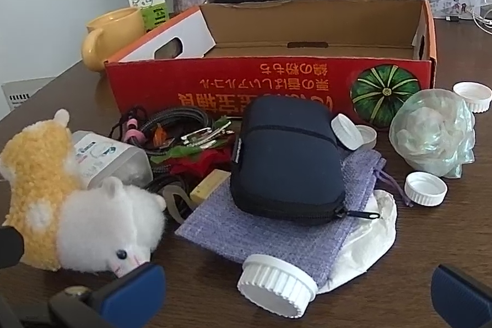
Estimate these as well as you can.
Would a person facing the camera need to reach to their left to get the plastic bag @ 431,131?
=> Yes
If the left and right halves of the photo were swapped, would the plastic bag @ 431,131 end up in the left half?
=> Yes
